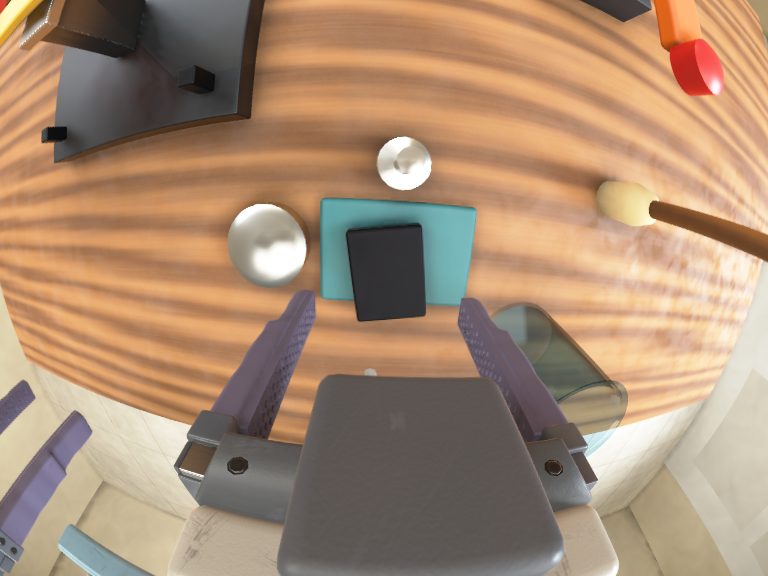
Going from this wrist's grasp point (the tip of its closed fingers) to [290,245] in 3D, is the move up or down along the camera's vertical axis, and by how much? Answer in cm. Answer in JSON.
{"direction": "up", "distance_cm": 4.5}

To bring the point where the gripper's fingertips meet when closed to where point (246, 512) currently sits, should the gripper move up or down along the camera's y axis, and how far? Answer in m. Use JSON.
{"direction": "down", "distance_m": 0.029}

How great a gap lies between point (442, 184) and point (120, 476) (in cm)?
392.8

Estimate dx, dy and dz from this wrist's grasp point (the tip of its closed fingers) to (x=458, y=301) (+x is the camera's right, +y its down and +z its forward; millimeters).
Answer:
(65, 1, 98)

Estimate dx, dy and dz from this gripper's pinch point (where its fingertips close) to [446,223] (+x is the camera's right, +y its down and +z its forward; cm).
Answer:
(4.9, -6.4, 7.2)

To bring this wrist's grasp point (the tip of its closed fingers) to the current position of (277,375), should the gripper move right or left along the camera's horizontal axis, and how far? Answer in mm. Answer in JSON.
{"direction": "left", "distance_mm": 39}

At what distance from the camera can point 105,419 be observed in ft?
4.981

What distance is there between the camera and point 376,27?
185 millimetres

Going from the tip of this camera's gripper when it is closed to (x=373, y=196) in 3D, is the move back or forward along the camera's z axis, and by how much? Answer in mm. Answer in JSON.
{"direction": "forward", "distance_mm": 72}

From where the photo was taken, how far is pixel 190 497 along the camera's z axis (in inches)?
72.51

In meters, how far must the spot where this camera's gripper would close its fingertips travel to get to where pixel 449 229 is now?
0.108

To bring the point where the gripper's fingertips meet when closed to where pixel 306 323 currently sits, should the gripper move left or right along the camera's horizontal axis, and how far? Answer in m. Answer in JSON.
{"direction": "left", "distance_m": 0.041}

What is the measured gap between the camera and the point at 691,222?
13.1 centimetres

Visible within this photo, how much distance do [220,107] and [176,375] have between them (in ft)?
1.036

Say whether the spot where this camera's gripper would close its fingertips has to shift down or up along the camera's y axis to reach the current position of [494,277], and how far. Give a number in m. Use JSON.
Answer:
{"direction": "up", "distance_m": 0.021}

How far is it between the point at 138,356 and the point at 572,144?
0.555m

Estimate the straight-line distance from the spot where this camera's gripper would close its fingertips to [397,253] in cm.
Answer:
7.7

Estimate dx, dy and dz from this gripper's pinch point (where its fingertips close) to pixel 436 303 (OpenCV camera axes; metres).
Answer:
(0.045, 0.003, 0.099)

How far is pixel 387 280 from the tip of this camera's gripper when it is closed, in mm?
77

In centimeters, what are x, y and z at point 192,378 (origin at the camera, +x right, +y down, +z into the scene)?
(-23.8, 11.3, 31.4)
